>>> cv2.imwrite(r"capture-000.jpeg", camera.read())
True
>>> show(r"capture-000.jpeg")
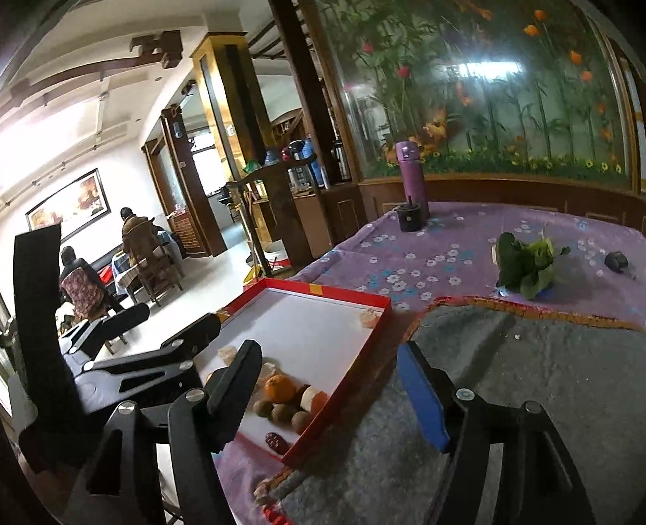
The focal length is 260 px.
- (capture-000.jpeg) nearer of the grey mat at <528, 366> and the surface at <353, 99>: The grey mat at <528, 366>.
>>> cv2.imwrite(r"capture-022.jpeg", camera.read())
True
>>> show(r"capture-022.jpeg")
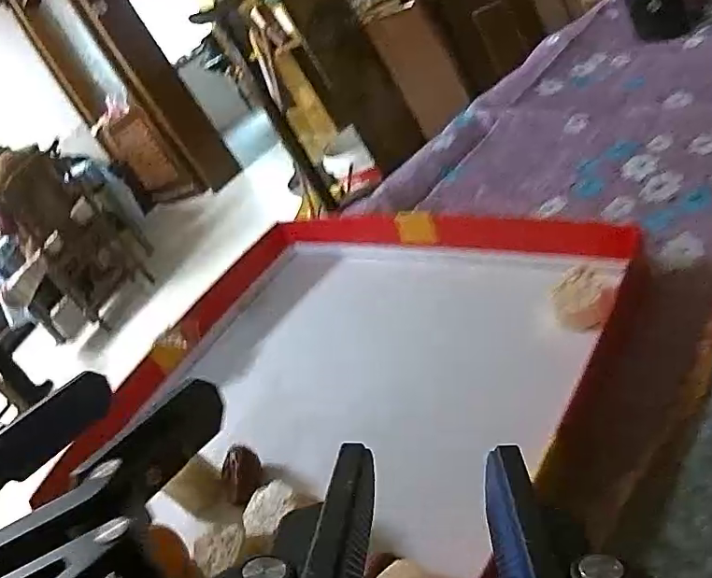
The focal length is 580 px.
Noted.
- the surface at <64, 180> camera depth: 2.95 m.
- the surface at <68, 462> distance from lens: 0.31 m.
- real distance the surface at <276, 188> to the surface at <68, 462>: 3.03 m.
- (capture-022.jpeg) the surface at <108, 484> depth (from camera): 0.12 m.
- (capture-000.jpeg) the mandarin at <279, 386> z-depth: 0.25 m.
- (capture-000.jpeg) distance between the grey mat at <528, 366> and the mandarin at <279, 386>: 0.28 m.
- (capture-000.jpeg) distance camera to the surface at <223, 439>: 0.07 m.
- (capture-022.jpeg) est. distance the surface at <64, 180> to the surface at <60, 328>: 0.97 m.
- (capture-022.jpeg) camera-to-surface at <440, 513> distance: 0.20 m.
